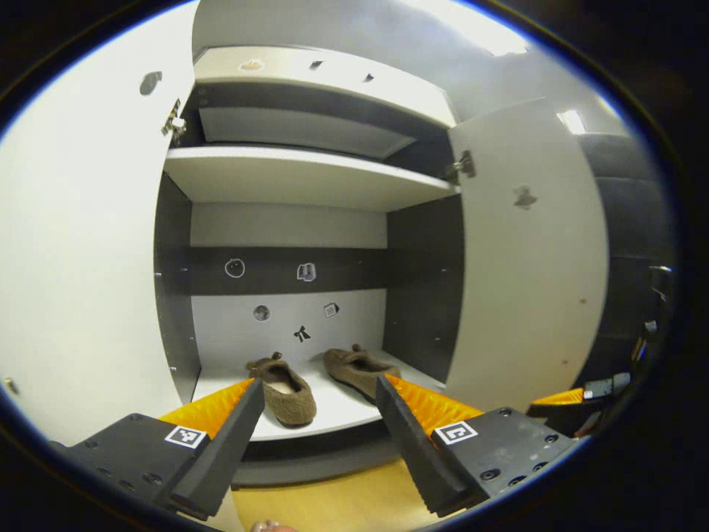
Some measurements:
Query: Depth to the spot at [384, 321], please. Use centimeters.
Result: about 64.4 centimeters
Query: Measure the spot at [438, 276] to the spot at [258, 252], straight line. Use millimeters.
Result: about 392 millimeters
